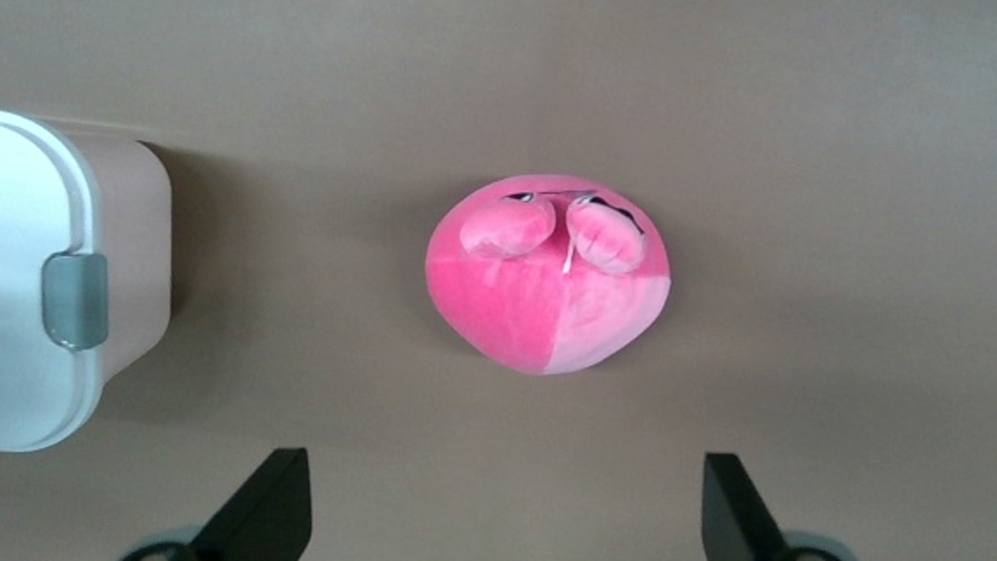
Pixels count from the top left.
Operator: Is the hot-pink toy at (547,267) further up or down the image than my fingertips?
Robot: The hot-pink toy at (547,267) is further up in the image.
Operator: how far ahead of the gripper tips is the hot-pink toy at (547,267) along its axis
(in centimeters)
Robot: Ignoring sideways offset, the hot-pink toy at (547,267) is ahead of the fingertips along the gripper's pointing direction by 27.8 cm.
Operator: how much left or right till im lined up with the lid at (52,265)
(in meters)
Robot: The sideways correction needed to align the end effector with the lid at (52,265) is 0.316 m to the left.
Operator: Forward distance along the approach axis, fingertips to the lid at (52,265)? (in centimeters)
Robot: The gripper's remaining advance to be level with the lid at (52,265) is 27.3 cm.
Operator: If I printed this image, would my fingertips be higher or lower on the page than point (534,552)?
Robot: The fingertips are higher in the image.
